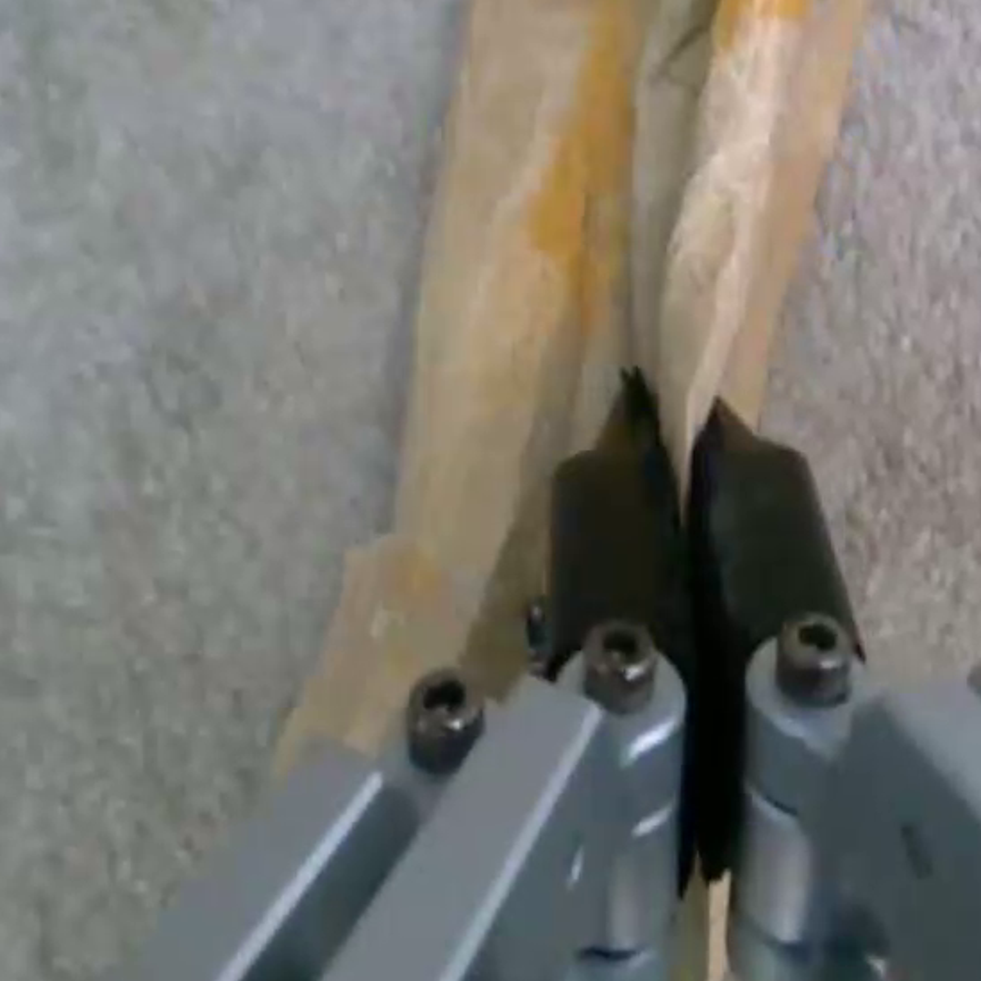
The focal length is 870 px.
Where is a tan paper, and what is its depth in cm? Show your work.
Position in the image: (662, 49)
Edge pixels: (428, 238), (776, 326)
Span in the image = √((776 - 428)² + (326 - 238)²) = 359 px
Real span ≈ 5.8 cm
Distance from the camera = focal length · real span / span in the image = 870 · 5.8 / 359 = 14.1 cm
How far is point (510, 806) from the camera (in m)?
0.073
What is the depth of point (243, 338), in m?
0.142
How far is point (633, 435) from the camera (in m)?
0.122
